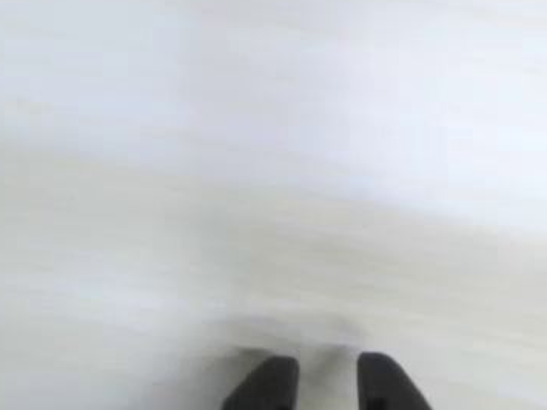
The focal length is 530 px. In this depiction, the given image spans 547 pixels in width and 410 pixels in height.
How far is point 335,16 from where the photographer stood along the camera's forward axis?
0.427 ft

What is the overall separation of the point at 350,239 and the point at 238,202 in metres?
0.029

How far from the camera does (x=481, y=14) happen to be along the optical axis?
0.133 metres

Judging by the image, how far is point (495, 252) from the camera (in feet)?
0.437

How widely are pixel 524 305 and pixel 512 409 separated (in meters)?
0.026

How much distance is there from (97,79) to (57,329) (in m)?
0.060

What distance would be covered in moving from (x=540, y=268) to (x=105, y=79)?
0.115 m

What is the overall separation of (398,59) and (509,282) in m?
0.061

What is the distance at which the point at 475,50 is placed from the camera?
0.435ft

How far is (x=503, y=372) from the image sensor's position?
0.438 ft

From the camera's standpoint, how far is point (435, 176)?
0.434 feet

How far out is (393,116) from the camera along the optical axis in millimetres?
131

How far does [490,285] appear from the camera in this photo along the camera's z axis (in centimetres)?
13.3

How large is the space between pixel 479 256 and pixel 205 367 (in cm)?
7.2

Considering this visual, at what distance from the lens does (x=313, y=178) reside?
130 millimetres

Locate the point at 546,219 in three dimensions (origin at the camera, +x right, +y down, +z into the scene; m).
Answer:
(0.067, 0.004, 0.134)

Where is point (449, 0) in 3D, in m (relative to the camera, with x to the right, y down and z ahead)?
(0.043, -0.050, 0.132)

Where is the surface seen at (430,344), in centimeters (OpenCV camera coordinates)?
(3.9, 3.4, 13.2)
